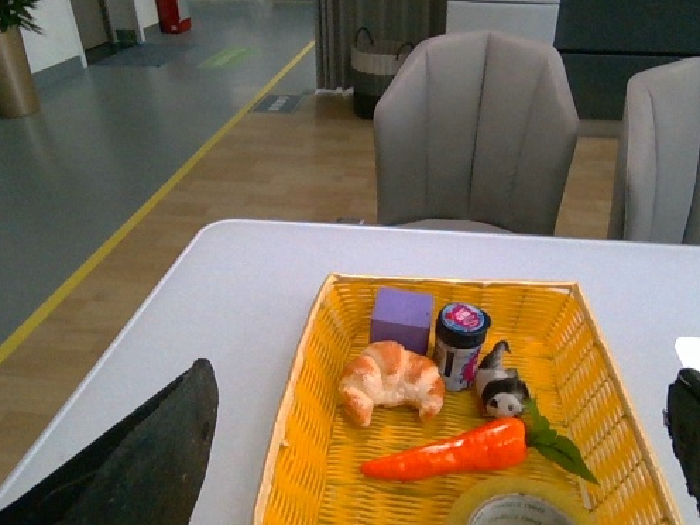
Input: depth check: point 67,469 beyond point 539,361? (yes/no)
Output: No
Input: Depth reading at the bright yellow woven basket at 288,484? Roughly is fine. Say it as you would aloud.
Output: Forty-one centimetres
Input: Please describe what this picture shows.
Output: The picture shows a woven basket on a white table, holding a croissant, a carrot with green leaves, a block, a small jar, a panda figurine and a roll of tape, with upholstered chairs and a floor marked by a line in the background.
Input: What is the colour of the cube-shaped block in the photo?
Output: The cube-shaped block is purple.
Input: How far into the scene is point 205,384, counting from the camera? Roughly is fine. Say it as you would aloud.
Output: Ten centimetres
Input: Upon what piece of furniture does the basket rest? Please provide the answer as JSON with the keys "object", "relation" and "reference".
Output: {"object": "basket", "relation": "on", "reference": "table"}
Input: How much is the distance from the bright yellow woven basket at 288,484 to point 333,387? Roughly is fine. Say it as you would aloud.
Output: Fourteen centimetres
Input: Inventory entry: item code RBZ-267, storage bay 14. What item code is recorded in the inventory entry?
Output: The recorded item code is RBZ-267.
